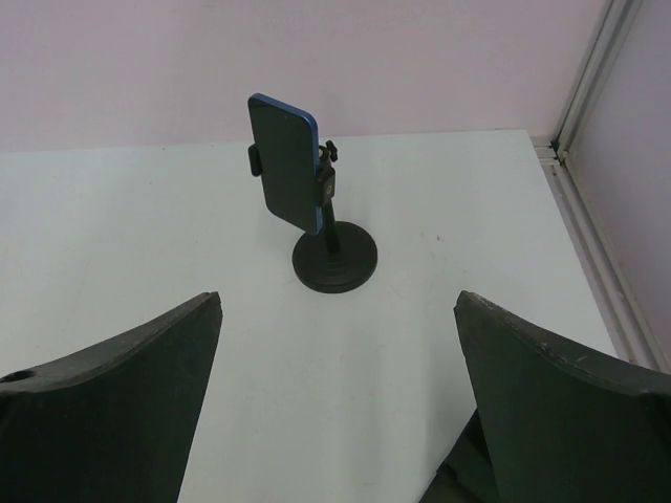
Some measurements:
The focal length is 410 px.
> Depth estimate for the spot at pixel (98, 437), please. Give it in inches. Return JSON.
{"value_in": 3.0}
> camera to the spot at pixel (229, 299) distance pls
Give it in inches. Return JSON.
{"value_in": 20.5}
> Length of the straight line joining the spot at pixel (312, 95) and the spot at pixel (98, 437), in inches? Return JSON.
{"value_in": 25.7}
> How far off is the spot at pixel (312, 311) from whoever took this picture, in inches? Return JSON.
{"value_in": 19.6}
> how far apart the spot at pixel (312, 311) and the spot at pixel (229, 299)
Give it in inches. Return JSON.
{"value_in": 4.4}
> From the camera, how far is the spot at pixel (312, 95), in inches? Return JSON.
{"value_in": 26.0}
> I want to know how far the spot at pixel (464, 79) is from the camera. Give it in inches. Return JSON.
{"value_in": 24.7}
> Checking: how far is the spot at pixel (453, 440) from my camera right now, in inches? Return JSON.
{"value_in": 15.6}
